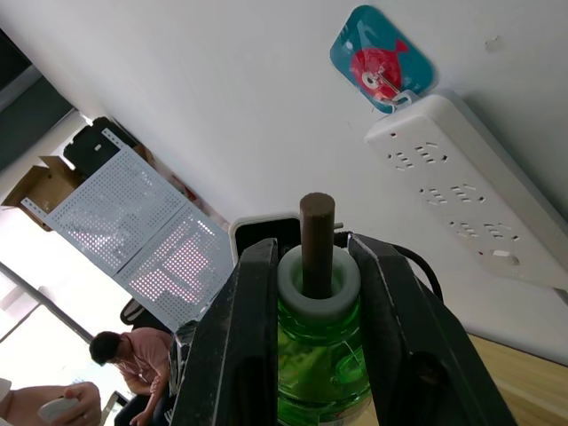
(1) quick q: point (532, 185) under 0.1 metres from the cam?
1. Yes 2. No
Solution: 2.
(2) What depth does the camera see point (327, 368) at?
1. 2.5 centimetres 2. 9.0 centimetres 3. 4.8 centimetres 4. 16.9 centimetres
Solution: 2.
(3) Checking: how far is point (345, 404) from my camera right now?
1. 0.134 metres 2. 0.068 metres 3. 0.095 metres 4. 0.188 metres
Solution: 3.
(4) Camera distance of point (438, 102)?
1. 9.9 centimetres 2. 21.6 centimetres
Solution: 2.
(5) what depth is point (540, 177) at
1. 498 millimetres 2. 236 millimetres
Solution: 2.
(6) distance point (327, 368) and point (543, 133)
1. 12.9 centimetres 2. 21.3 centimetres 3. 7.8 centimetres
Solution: 2.
